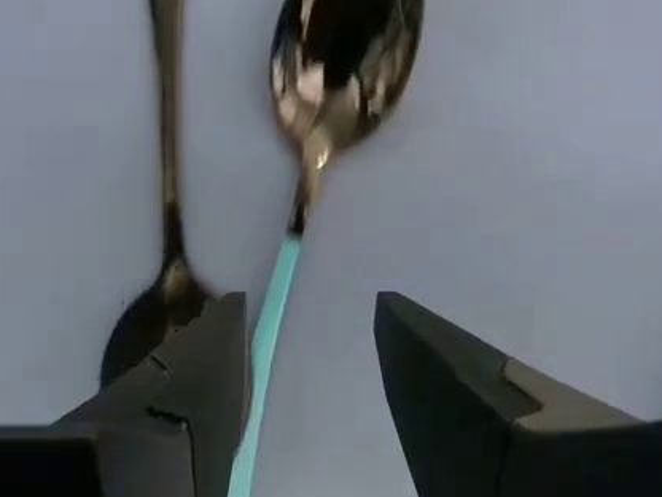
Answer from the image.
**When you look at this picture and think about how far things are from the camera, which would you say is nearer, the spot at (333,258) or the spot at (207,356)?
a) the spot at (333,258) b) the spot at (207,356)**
b

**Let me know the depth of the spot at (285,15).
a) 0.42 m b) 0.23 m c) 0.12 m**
c

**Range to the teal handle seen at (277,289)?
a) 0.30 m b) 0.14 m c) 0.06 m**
b

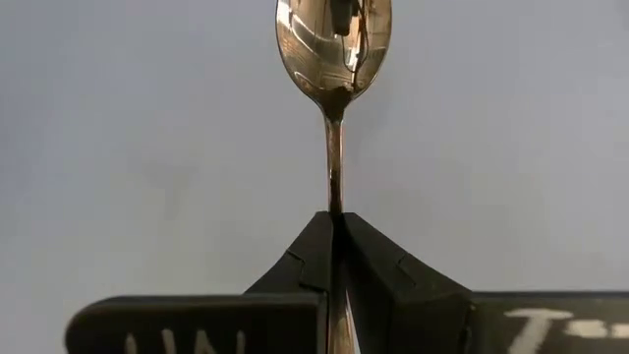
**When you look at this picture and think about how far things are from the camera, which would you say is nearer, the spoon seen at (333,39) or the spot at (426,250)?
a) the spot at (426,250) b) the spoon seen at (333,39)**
b

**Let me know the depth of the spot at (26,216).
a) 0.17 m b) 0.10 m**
a

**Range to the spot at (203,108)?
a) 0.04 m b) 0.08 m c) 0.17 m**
c

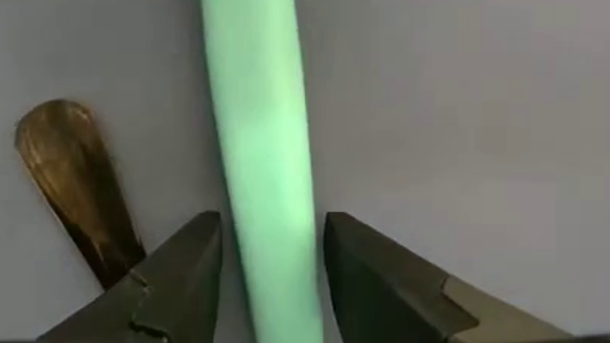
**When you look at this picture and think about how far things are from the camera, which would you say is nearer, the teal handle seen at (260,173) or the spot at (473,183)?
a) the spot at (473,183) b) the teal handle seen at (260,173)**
b

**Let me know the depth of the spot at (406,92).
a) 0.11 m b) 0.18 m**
a

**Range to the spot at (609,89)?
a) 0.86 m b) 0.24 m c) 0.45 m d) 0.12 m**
d

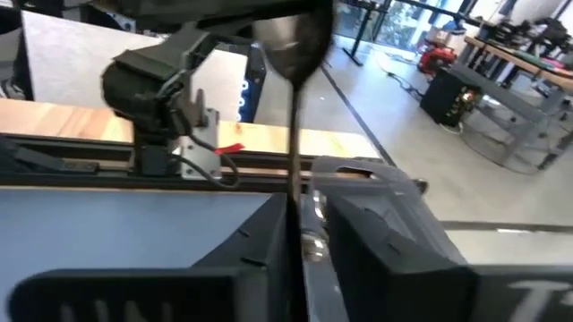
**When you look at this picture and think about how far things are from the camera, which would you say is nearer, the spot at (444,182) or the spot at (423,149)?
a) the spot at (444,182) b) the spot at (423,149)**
a

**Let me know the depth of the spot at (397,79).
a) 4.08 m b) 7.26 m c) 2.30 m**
a

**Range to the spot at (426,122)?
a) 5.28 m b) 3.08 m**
b

